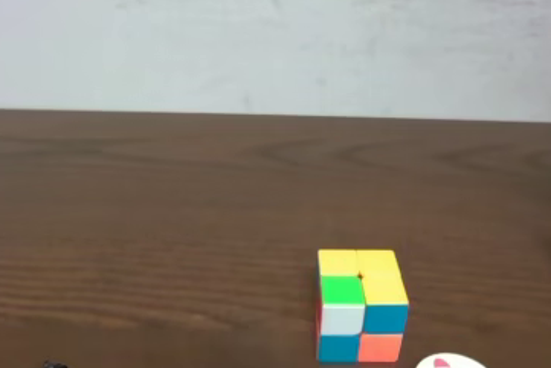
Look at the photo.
How wide is the multicoloured cube located at <364, 307> where the fingers would close on it? [centimeters]
Answer: 5.0 cm
